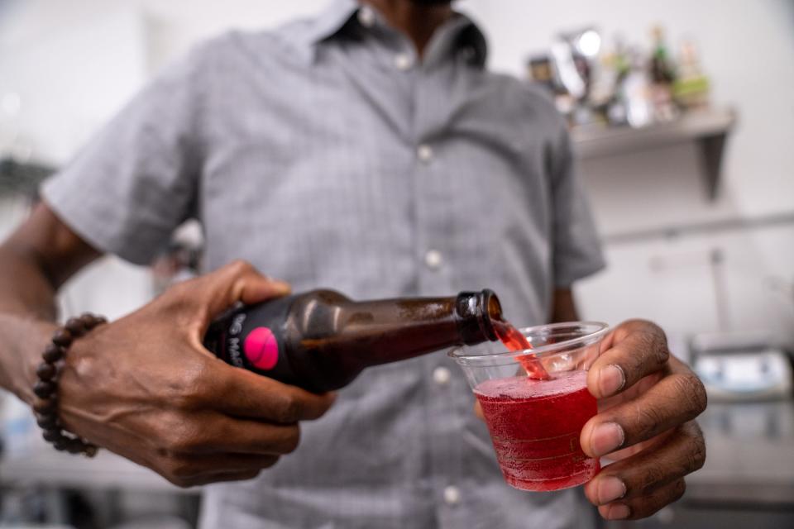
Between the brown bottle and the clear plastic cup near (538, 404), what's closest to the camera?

the clear plastic cup

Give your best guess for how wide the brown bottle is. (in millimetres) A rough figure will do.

52 mm

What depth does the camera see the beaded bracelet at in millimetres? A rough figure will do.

422 mm

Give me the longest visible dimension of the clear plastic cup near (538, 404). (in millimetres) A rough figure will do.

78 mm

